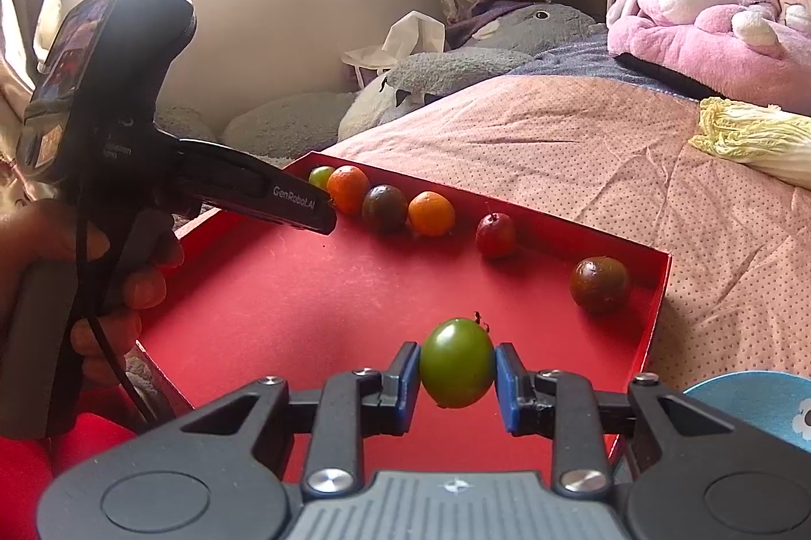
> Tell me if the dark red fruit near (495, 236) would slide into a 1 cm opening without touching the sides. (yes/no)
no
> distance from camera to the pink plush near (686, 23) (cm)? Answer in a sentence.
The pink plush near (686, 23) sits about 51.0 cm away.
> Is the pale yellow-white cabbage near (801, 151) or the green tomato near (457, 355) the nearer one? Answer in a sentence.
The closer one is the green tomato.
